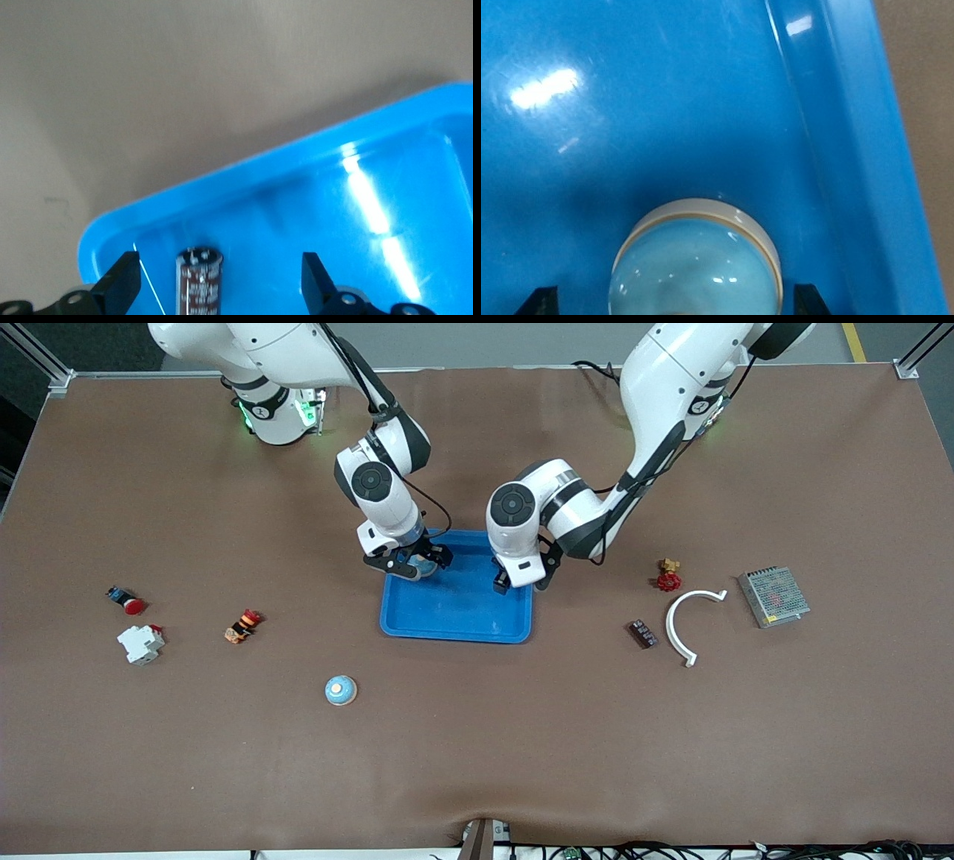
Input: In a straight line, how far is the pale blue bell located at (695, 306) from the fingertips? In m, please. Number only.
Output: 0.042
